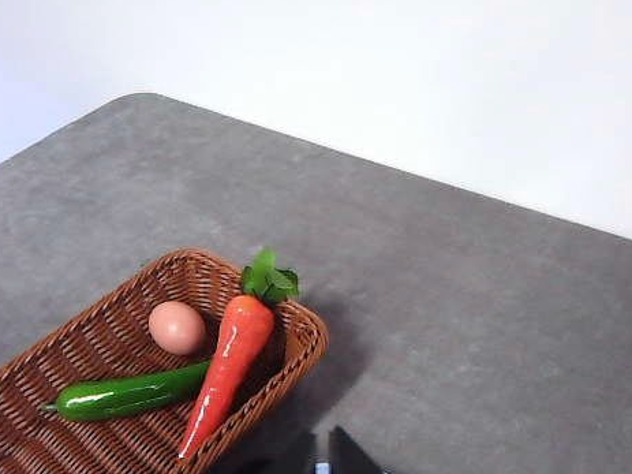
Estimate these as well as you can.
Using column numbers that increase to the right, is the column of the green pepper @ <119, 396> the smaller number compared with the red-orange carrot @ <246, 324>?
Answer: yes
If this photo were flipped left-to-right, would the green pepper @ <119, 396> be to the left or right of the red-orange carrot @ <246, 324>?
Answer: right
